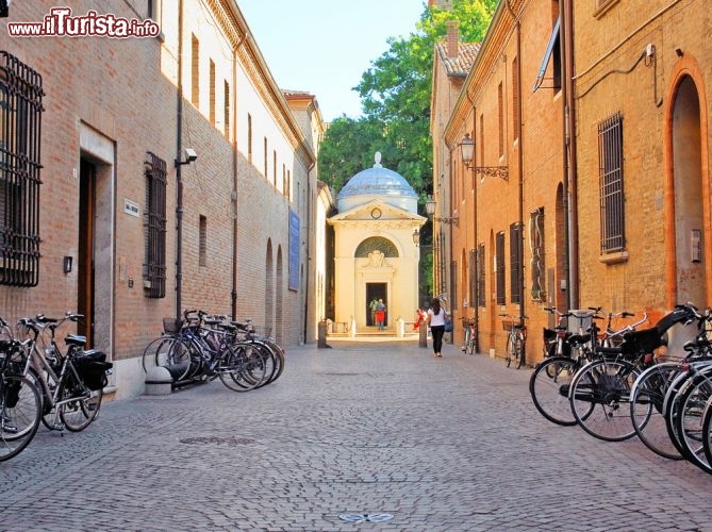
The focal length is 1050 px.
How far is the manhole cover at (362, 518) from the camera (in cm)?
590.6
